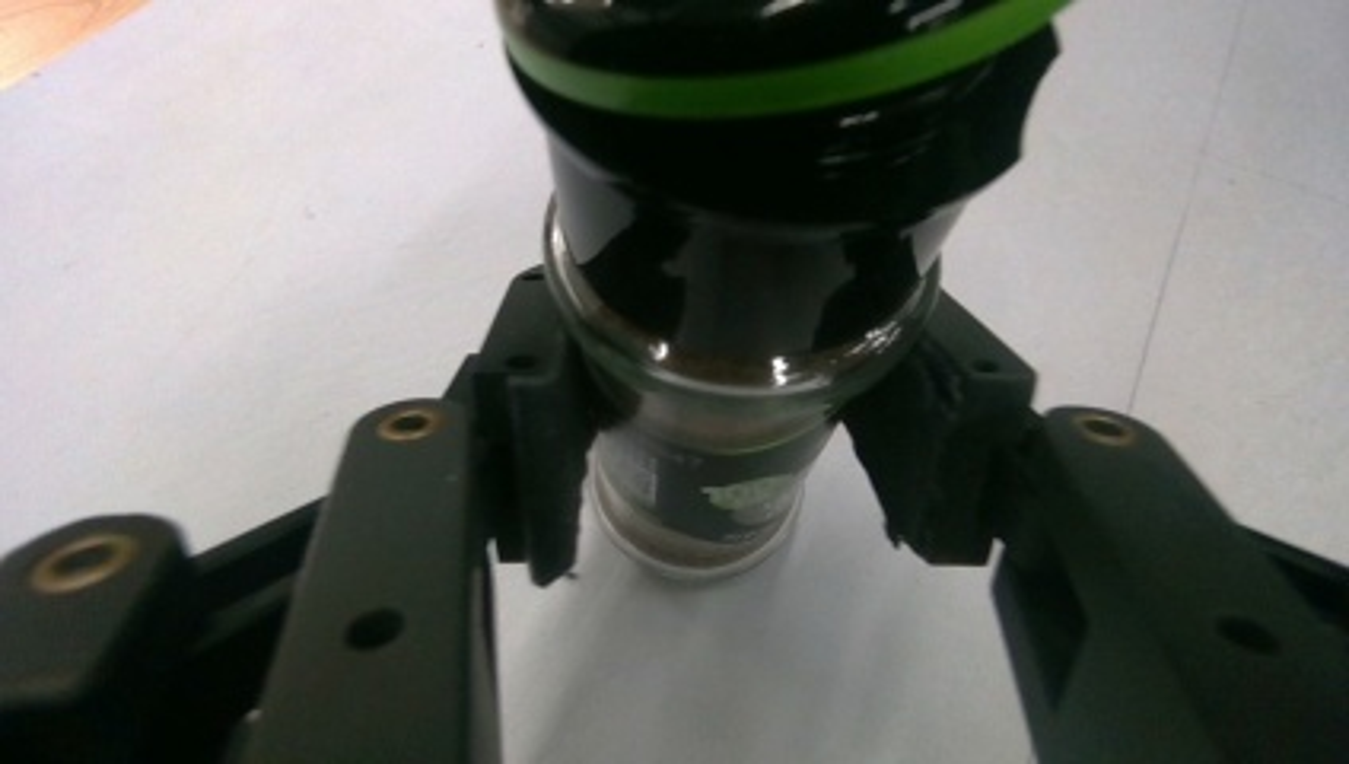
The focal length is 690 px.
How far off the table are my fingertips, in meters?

0.042 m

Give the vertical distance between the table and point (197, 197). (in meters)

0.000 m

